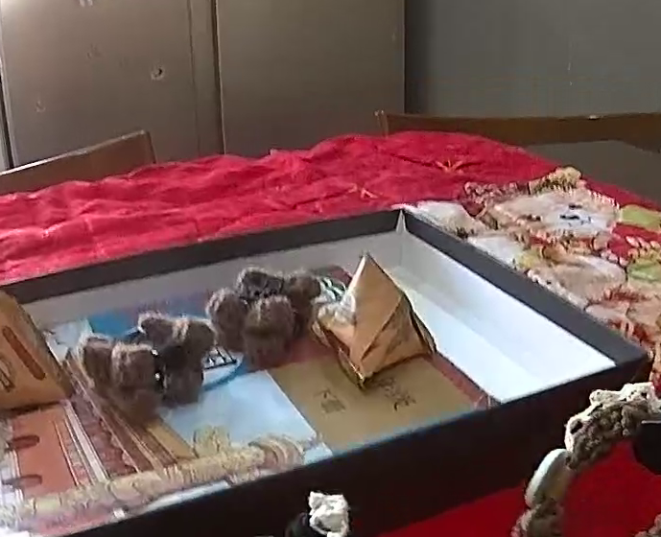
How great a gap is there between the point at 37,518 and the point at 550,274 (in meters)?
0.334

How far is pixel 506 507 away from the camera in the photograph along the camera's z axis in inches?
10.14

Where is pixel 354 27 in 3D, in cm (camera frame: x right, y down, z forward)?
(5.7, -56.5, 160.1)

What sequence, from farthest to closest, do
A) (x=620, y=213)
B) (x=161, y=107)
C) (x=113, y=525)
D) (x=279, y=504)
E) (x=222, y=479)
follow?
(x=161, y=107), (x=620, y=213), (x=222, y=479), (x=279, y=504), (x=113, y=525)

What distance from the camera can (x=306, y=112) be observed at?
1614 mm

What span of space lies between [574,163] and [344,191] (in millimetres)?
342

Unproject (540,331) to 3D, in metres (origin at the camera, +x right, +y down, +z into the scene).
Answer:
(0.106, 0.030, 0.348)

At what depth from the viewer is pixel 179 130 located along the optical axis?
149.9 centimetres

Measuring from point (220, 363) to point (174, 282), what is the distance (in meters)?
0.081

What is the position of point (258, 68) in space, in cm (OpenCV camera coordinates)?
(-15.4, -44.5, 153.2)

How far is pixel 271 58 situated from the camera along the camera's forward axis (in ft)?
5.049

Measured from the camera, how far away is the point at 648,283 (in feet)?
1.493

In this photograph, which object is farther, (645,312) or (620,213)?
(620,213)

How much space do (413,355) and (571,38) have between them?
3.775ft

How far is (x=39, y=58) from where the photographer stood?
1319mm

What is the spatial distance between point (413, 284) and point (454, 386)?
118mm

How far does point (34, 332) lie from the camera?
312mm

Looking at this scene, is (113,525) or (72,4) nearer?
(113,525)

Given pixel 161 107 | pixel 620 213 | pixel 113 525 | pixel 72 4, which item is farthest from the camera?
pixel 161 107

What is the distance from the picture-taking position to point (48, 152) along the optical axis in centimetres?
138.9

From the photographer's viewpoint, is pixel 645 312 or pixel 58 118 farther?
pixel 58 118

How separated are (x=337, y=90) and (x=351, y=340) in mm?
1383

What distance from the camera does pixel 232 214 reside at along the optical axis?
22.46 inches
